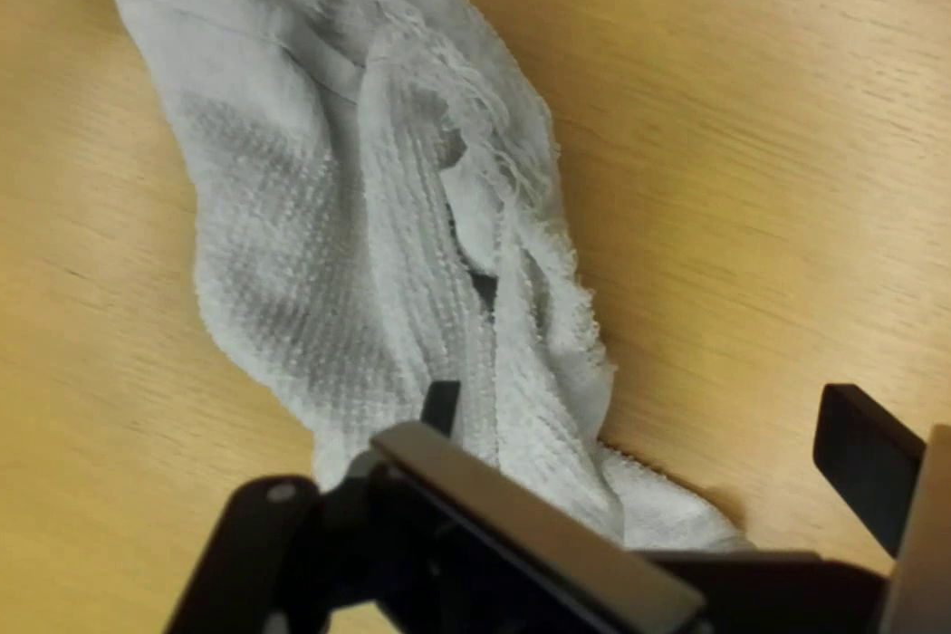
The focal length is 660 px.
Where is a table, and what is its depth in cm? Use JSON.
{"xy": [821, 200], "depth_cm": 24.5}
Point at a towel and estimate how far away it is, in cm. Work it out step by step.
Location: (288, 253)
Edge pixels: (225, 353), (562, 200)
Size in the image = √((562 - 225)² + (353 - 200)²) = 370 px
Actual size ≈ 12.7 cm
Depth = focal length · actual size / size in the image = 660 · 12.7 / 370 = 22.7 cm
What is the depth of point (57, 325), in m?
0.314
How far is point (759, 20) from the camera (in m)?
0.235
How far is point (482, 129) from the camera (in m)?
0.211
